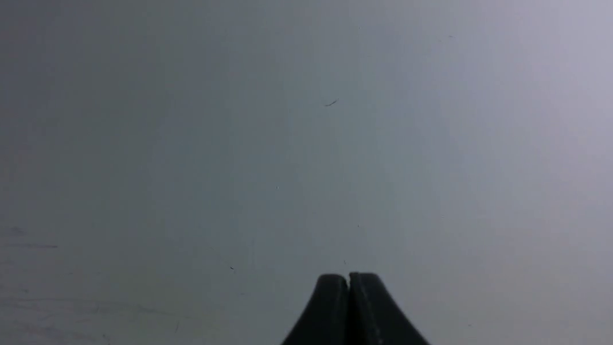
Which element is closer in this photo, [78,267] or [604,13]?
[604,13]

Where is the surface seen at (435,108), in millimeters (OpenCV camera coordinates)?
(183, -90, 730)

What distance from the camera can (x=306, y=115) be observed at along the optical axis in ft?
2.57

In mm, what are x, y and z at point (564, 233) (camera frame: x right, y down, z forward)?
(363, 86, 717)

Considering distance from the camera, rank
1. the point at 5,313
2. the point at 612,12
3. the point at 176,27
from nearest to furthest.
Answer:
the point at 612,12, the point at 176,27, the point at 5,313

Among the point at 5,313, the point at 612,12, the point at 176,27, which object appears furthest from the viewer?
the point at 5,313

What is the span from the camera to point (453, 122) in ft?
2.39

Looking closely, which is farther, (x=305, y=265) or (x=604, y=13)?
(x=305, y=265)

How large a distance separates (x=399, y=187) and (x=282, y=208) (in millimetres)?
190

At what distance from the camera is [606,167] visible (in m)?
0.69

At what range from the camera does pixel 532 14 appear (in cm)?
67.1

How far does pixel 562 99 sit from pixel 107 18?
2.214 feet

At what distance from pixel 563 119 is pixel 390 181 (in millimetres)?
251

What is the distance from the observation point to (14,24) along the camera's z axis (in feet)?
2.81

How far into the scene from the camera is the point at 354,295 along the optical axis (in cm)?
10.3

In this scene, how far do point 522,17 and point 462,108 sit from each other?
138mm

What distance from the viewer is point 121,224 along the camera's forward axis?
909 millimetres

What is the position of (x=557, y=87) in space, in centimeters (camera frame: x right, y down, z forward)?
(33.5, -11.3, 68.3)

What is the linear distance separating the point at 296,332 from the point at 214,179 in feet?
2.54

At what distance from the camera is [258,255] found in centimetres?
85.3

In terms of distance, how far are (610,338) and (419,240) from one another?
0.987ft

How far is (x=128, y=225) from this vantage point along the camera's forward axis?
2.973 feet

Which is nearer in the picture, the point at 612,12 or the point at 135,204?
the point at 612,12
